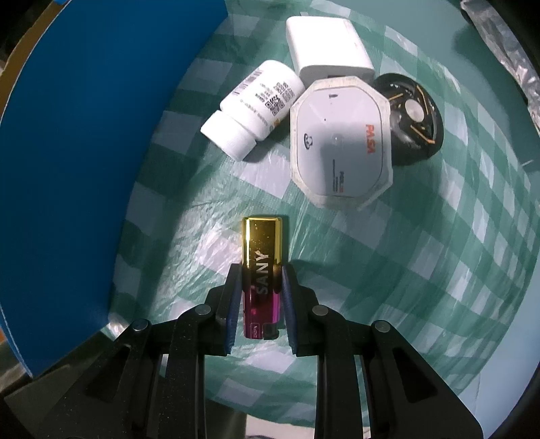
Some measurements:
> depth of the surface at <178, 299>
Give it in cm. Number only.
12.8
> distance from camera to the surface at <119, 76> (cm)? Number only.
6.1
> Estimate depth: the black round disc near <413, 116>. Give it in cm. Number only.
8.5
> Find the distance between the surface at <206, 188> and the camera. Give it in cm. Number only.
12.0
> What distance is there between the black round disc near <413, 116> and the surface at <156, 139> (cm)? Number only.
16.3
